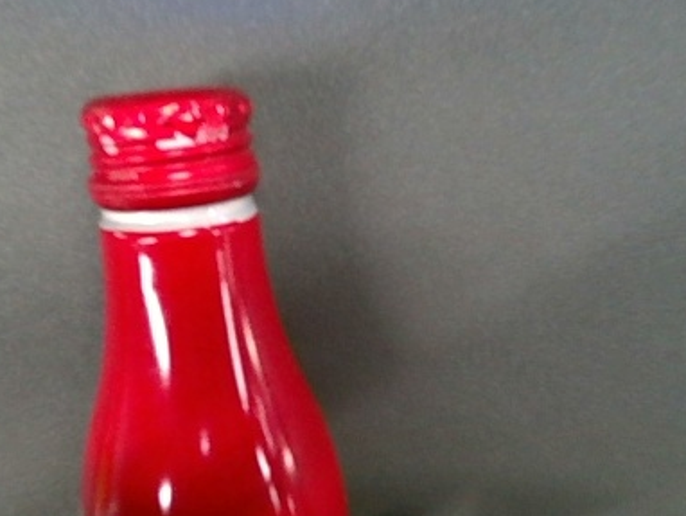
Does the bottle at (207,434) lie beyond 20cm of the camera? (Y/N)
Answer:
N
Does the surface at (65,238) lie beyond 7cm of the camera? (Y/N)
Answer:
Y
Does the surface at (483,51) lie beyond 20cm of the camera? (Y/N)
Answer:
N
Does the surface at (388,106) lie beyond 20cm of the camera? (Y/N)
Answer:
N
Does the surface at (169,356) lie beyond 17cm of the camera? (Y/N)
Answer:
N
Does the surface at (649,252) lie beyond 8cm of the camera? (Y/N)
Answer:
Y
